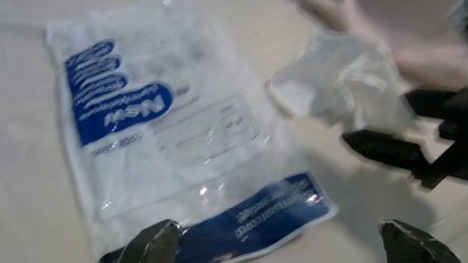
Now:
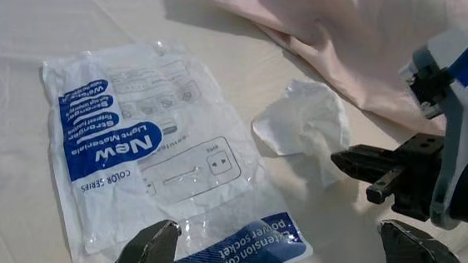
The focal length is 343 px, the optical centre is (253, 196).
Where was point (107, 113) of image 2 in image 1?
[115, 75]
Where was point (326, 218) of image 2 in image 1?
[349, 179]
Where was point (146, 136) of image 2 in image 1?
[156, 98]
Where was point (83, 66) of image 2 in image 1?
[88, 27]
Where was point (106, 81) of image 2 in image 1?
[112, 43]
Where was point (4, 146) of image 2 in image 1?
[12, 112]
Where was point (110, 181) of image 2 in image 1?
[121, 145]
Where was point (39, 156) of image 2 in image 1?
[48, 122]
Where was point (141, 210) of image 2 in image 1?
[155, 175]
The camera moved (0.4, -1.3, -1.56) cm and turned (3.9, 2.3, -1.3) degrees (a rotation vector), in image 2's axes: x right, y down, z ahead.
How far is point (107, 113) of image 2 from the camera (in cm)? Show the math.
Same point in image 1: (115, 75)
Lens distortion: small
With the camera's turn undone = (115, 75) rotated by (-3.9, -2.3, 1.3) degrees = (104, 96)
Disparity in y = 96 - 113 = -17 px
Pixels from centre = 96 - 196 = -100 px
Depth = (focal length * move down - pixels from centre * move ahead) / disparity = (343 * (-1.3) - (-100) * (-1.56)) / (-17) = (-445.9 - 156) / (-17) = -601.9 / (-17) = 35.4 cm
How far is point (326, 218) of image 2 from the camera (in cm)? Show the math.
Same point in image 1: (349, 179)
Lens distortion: small
With the camera's turn undone = (349, 179) rotated by (-3.9, -2.3, 1.3) degrees = (334, 204)
Disparity in y = 204 - 218 = -14 px
Pixels from centre = 204 - 196 = 8 px
Depth = (focal length * move down - pixels from centre * move ahead) / disparity = (343 * (-1.3) - 8 * (-1.56)) / (-14) = (-445.9 - (-12.48)) / (-14) = -433.42 / (-14) = 31.0 cm
